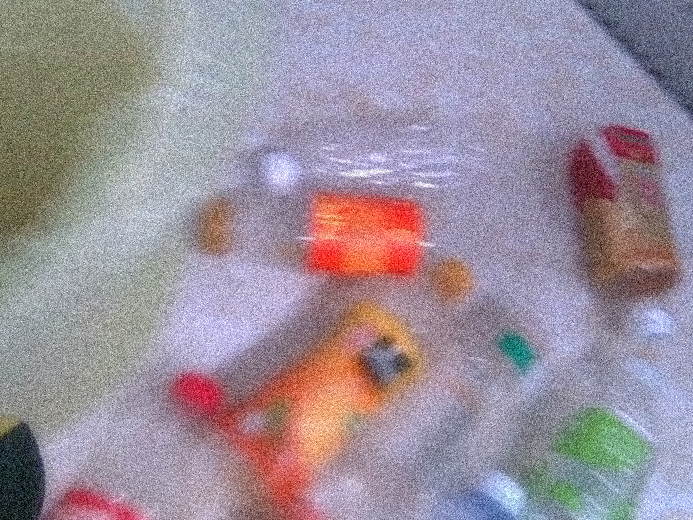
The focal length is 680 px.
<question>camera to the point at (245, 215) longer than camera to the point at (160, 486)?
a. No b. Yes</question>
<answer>b</answer>
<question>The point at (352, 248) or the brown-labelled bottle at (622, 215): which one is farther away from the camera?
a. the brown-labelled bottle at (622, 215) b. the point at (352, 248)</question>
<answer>a</answer>
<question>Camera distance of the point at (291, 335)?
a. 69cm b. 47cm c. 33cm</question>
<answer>b</answer>
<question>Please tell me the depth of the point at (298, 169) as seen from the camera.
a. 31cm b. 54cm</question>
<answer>b</answer>
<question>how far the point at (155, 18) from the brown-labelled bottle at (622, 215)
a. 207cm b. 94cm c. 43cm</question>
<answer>c</answer>
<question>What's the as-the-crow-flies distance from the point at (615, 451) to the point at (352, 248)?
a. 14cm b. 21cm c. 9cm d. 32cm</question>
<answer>b</answer>
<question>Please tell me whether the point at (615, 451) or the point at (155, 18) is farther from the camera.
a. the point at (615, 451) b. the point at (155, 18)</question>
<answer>a</answer>
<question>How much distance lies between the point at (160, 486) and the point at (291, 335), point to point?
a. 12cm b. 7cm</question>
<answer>a</answer>
